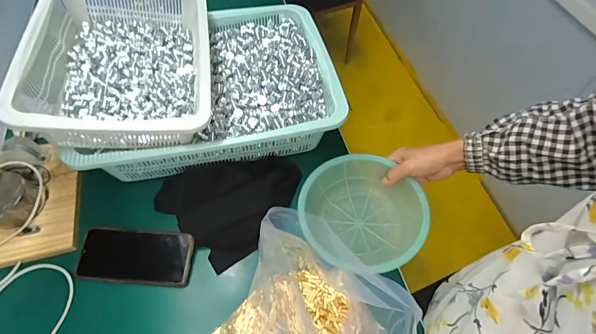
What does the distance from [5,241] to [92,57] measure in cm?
31.6

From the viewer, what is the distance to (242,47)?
23.40 inches

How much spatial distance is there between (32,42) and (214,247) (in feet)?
1.230

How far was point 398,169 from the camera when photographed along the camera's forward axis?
20.37 inches

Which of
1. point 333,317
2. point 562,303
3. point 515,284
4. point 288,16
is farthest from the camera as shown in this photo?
point 288,16

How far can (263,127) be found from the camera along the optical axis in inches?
20.75

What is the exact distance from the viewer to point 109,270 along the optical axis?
49.2 centimetres

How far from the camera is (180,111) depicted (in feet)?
1.700

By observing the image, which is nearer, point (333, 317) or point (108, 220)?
point (333, 317)

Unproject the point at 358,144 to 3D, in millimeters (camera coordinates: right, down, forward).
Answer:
(342, -126, 1874)

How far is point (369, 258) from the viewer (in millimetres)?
510

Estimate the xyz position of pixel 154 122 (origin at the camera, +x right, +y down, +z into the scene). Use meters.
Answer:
(-0.183, -0.057, 0.425)

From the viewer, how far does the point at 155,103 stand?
20.89 inches

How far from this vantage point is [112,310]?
0.467 m

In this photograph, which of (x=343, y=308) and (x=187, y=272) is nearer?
(x=343, y=308)

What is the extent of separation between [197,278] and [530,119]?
1.648 feet

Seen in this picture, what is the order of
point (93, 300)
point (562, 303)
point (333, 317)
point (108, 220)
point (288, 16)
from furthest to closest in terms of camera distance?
point (288, 16) > point (108, 220) > point (93, 300) > point (333, 317) > point (562, 303)

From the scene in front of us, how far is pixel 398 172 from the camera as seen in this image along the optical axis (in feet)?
1.704

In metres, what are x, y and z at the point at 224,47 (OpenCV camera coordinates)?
(-0.137, -0.225, 0.623)

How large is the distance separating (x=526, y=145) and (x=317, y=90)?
1.054 ft

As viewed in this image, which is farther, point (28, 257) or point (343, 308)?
point (28, 257)

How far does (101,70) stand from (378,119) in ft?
4.726

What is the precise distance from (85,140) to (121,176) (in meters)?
0.104
